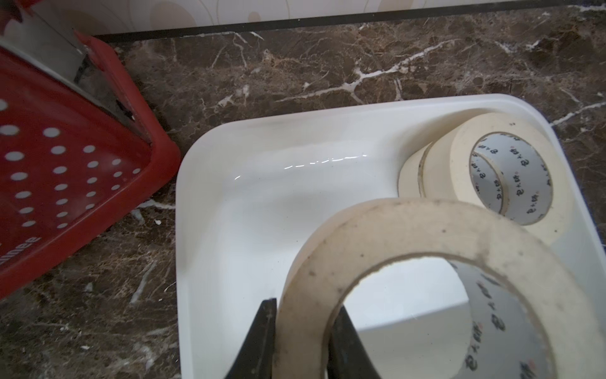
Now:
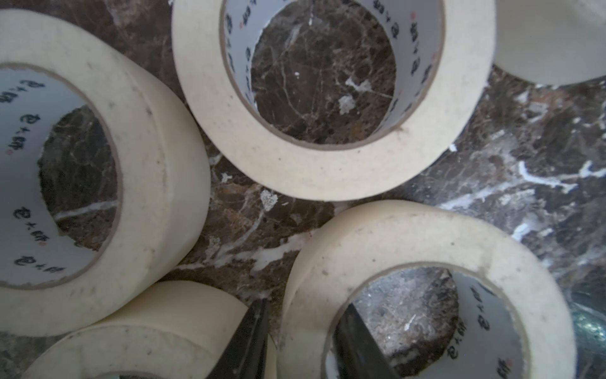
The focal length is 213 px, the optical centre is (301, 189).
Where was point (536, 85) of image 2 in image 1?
out of view
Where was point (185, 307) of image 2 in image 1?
out of view
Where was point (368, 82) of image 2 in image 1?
out of view
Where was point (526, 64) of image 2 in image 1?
out of view
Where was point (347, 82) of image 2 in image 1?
out of view
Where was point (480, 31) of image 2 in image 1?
out of view
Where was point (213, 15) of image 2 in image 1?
out of view
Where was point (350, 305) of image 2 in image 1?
on the gripper
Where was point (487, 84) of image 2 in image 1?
out of view
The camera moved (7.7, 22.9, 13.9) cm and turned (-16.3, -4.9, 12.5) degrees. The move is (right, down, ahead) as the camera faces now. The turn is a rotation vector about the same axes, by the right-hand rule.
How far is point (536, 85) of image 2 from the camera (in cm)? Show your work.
In image 1: out of view, so can't triangulate
Estimated depth: about 10.9 cm
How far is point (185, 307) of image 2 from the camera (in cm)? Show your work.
In image 1: out of view, so can't triangulate
Estimated depth: about 9.8 cm
